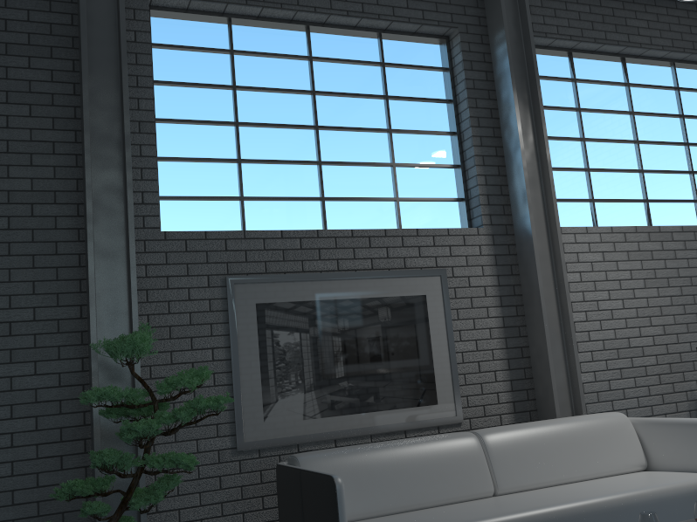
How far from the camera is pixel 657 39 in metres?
6.33

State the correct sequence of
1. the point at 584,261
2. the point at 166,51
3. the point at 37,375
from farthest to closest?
the point at 584,261 > the point at 166,51 > the point at 37,375

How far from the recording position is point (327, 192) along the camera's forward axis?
5.19 m

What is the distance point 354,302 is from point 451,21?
7.33ft

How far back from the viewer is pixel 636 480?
411cm

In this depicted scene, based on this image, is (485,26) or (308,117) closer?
(308,117)

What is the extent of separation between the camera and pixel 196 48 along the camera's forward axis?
16.4 ft

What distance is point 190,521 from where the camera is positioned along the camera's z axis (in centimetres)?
432

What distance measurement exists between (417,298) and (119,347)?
2.41m

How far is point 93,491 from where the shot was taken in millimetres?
3320

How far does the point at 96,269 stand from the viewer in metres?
4.16

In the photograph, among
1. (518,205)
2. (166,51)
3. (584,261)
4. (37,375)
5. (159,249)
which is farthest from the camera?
(584,261)

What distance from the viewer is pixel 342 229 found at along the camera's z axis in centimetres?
518

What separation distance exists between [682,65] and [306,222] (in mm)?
3843

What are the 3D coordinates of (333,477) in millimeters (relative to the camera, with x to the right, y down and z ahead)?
(-63, 903, 3264)

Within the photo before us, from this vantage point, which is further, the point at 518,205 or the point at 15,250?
the point at 518,205

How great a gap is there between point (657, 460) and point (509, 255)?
1.65 metres

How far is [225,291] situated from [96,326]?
800 millimetres

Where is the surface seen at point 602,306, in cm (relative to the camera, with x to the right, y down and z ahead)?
(186, 33, 563)

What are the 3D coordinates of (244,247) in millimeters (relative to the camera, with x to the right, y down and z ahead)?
(-626, -83, 4708)

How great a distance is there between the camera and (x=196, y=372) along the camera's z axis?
3261mm

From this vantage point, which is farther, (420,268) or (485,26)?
(485,26)

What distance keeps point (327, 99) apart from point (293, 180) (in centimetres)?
64
